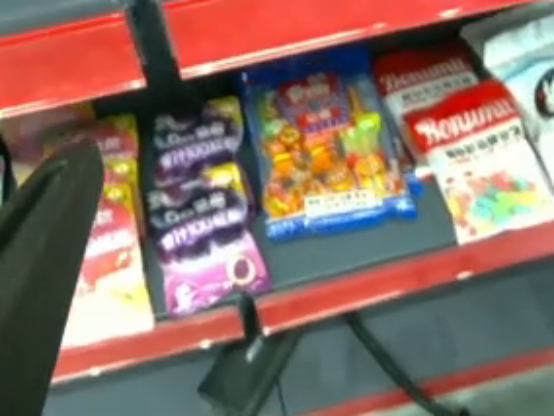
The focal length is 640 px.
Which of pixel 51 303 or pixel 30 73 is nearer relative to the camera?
pixel 51 303

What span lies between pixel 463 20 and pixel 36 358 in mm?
805

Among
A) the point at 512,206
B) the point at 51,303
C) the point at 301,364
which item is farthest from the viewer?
the point at 301,364

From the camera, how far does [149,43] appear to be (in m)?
0.34

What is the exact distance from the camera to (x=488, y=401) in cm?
106.9

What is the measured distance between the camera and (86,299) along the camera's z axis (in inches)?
26.69

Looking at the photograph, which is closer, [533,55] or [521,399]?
[533,55]

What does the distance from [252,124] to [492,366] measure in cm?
60.7

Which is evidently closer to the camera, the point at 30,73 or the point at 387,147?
the point at 30,73

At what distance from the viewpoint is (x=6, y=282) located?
9.4cm

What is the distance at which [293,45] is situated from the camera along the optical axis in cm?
33.3

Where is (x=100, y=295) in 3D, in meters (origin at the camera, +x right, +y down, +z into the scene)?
(-0.184, 0.092, 0.678)

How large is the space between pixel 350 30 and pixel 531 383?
0.94 meters

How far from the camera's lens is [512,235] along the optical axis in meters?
0.69

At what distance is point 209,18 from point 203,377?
77.6 centimetres

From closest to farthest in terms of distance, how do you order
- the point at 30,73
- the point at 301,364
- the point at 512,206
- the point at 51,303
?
the point at 51,303 → the point at 30,73 → the point at 512,206 → the point at 301,364

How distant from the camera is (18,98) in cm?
33.2

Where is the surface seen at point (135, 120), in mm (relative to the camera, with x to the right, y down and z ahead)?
(-173, -108, 789)

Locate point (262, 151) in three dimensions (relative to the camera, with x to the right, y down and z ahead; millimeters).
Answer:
(-15, -63, 715)

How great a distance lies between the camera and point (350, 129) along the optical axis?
28.33 inches

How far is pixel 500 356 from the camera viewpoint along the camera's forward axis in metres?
1.03

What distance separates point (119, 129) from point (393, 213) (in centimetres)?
34.4
